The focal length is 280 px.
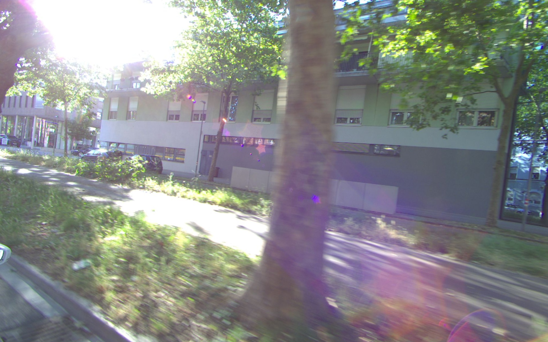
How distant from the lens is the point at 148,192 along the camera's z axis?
9690 millimetres

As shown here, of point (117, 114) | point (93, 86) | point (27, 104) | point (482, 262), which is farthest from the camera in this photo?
point (27, 104)

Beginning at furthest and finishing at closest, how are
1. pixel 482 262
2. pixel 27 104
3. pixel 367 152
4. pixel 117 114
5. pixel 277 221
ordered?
1. pixel 27 104
2. pixel 117 114
3. pixel 367 152
4. pixel 277 221
5. pixel 482 262

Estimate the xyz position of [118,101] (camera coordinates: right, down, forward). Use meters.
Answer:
(-19.65, -9.30, 35.34)

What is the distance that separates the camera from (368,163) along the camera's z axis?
19383 millimetres

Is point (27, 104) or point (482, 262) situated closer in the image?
point (482, 262)

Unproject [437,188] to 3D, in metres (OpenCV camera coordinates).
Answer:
(9.94, 0.60, 17.19)

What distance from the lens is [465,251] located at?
557 cm

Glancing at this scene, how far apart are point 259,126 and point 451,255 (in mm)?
20178

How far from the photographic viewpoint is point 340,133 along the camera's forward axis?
2184 mm

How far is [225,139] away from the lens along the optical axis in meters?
26.6

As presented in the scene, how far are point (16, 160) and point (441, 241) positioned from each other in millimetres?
21829

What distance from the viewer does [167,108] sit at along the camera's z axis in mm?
30559

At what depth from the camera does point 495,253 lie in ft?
19.1

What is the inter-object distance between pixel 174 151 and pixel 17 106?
42.9m

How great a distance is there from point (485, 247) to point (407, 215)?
7.55 metres

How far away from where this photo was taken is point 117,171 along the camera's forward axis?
12.3m

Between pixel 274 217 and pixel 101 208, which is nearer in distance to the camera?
pixel 101 208

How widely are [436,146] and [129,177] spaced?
676 inches

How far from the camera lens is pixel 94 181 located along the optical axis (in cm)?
1104

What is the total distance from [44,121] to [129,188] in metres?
59.5

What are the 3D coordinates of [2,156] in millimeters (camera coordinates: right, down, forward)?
(-17756, -1393, 18331)

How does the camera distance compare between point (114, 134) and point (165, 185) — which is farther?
point (114, 134)
